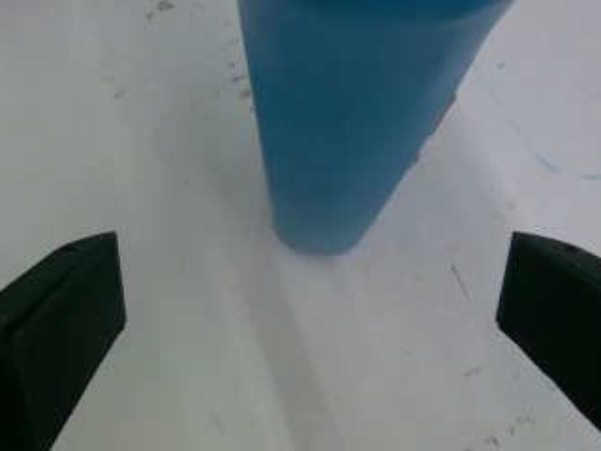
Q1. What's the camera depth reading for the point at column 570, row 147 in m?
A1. 0.211

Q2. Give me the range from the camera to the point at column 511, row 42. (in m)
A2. 0.224

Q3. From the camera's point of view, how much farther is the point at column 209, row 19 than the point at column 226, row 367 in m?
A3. 0.043

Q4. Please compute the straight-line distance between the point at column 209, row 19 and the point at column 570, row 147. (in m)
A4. 0.200

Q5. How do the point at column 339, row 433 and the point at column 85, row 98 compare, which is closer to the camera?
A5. point at column 339, row 433

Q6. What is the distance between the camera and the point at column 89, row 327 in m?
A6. 0.077

